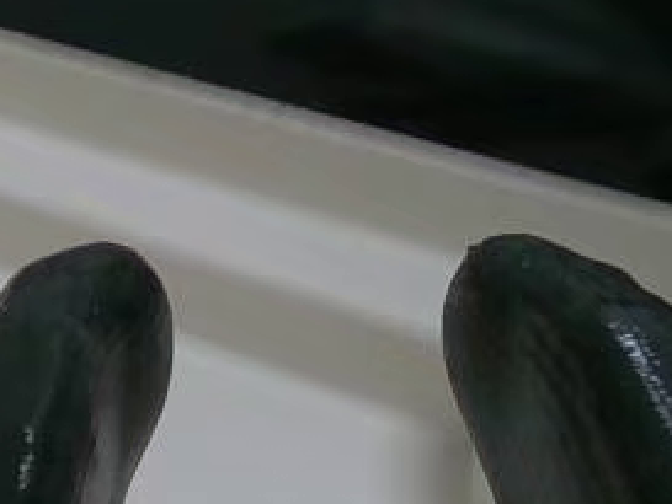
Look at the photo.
range to pixel (269, 207)	26 centimeters
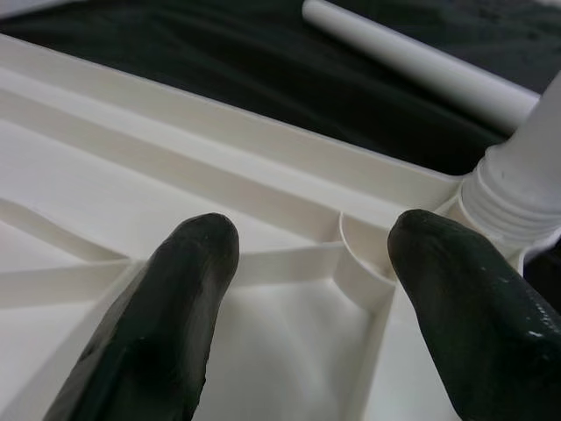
range to pixel (323, 124)	29 centimeters
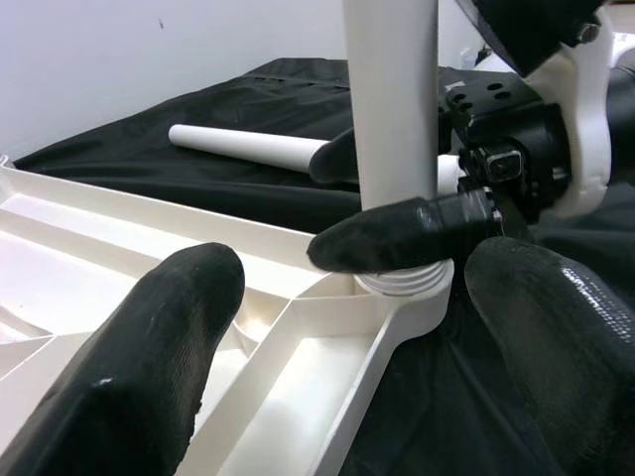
range to pixel (454, 249)	14 centimeters
